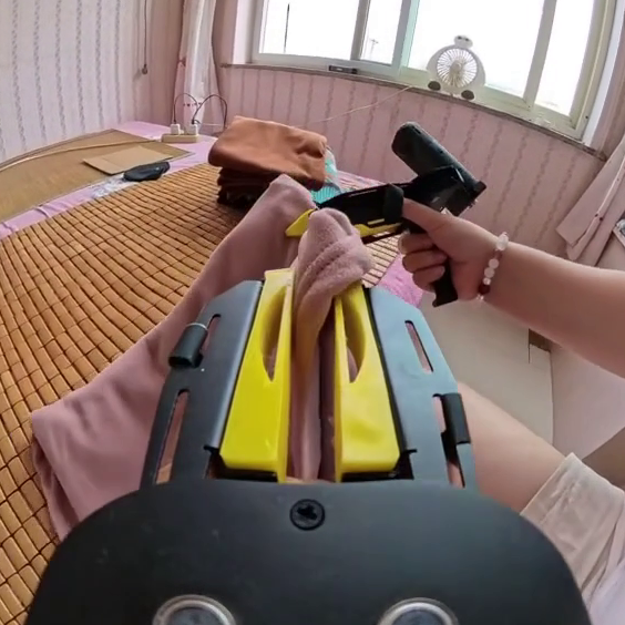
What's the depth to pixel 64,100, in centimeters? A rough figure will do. It's roughly 107 cm from the lens.
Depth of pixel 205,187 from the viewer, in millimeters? Maybe 822 mm.
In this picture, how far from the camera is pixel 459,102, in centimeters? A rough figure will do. Roughly 106 cm from the viewpoint.
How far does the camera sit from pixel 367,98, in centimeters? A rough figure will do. 125 cm.
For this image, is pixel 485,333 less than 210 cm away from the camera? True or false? True
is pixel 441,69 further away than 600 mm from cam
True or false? True
